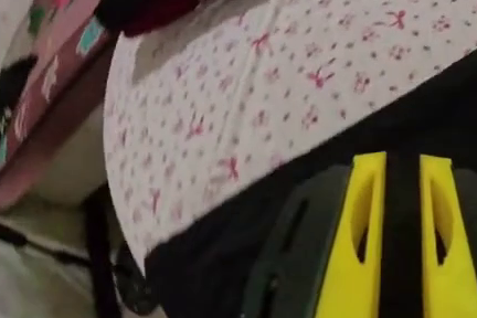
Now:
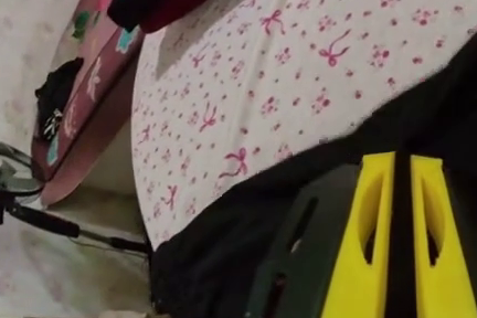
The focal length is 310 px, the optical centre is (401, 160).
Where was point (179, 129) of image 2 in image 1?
[162, 136]
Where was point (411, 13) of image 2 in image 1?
[388, 49]
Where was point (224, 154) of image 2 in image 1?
[214, 161]
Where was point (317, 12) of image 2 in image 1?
[304, 39]
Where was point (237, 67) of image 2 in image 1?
[225, 82]
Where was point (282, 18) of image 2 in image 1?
[270, 40]
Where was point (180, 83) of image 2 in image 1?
[161, 91]
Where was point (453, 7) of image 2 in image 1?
[422, 46]
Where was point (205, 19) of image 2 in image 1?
[188, 31]
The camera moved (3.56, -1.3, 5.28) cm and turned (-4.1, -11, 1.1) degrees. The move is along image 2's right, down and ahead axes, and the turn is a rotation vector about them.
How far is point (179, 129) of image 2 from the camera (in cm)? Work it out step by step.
Match in image 1: (162, 136)
Lens distortion: too large to triangulate
Estimated depth ≈ 33.1 cm
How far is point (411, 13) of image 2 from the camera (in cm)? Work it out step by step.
Match in image 1: (388, 49)
Lens distortion: too large to triangulate
Estimated depth ≈ 25.3 cm
